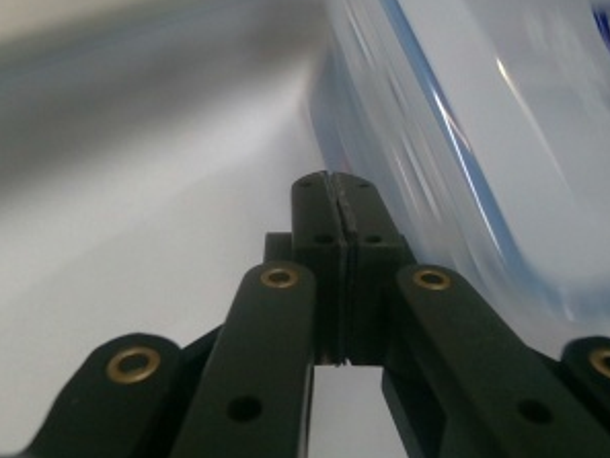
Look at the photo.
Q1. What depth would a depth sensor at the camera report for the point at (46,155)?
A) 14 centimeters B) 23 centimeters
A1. A) 14 centimeters

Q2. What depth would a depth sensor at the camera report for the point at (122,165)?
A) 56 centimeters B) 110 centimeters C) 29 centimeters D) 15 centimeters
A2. D) 15 centimeters

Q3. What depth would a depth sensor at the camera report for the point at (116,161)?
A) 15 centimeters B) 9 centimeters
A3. A) 15 centimeters

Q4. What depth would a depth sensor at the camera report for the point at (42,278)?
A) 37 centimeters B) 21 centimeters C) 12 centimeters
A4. C) 12 centimeters

